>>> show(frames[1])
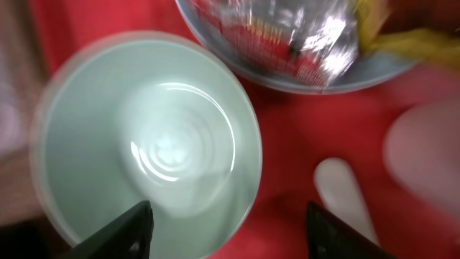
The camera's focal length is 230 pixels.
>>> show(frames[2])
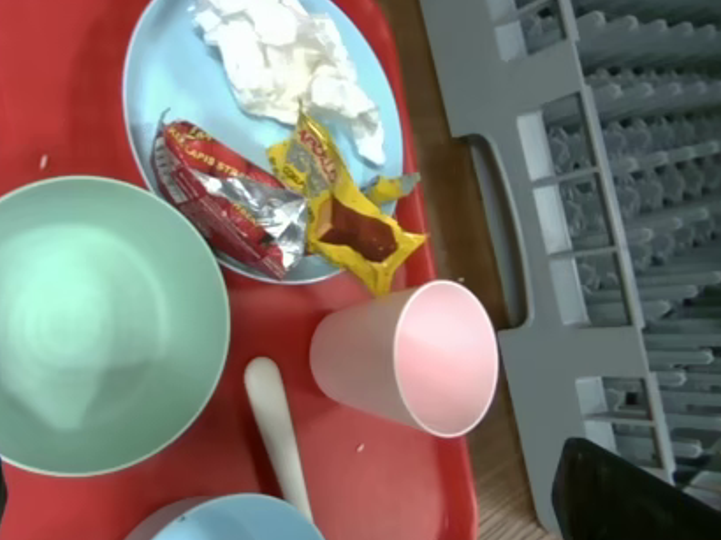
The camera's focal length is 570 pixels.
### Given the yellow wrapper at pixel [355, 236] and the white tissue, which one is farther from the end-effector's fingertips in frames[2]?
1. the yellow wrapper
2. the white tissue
2

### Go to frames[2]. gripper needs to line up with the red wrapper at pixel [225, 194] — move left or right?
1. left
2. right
1

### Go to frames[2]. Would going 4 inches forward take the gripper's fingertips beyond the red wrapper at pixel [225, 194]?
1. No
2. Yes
1

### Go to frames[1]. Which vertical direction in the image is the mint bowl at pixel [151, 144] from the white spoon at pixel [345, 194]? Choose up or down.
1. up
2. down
1

